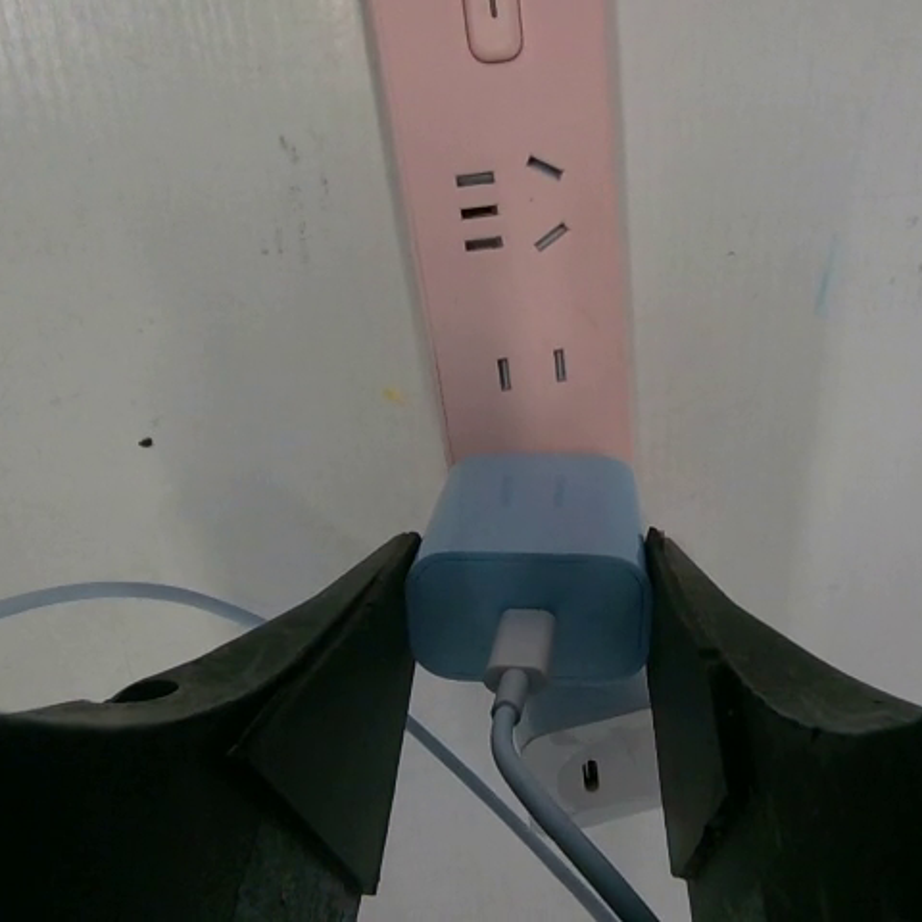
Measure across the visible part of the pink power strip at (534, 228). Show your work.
True size ≈ 4.3 cm
Edges: (412, 236), (619, 224)
Size in the image = sqrt((619 - 412)^2 + (236 - 224)^2) = 207 px
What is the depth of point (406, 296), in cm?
17.9
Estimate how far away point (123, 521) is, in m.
0.186
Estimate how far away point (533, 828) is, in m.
0.262
